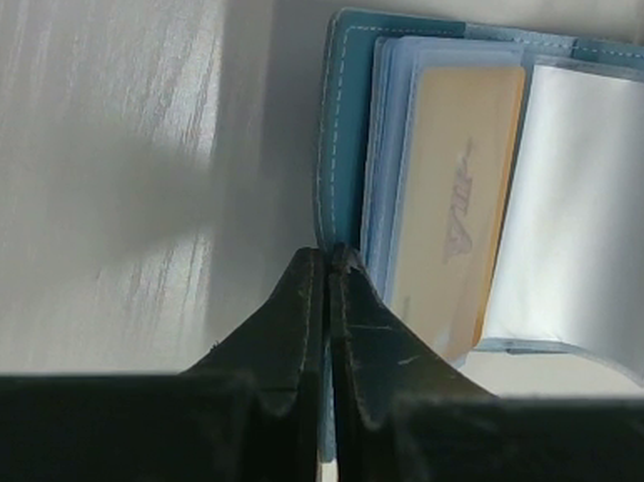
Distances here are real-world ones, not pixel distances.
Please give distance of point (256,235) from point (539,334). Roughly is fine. 9 centimetres
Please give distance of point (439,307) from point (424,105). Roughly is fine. 5 centimetres
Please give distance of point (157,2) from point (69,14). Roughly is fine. 2 centimetres
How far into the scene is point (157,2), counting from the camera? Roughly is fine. 13 centimetres
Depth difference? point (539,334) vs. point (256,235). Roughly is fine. 3 centimetres
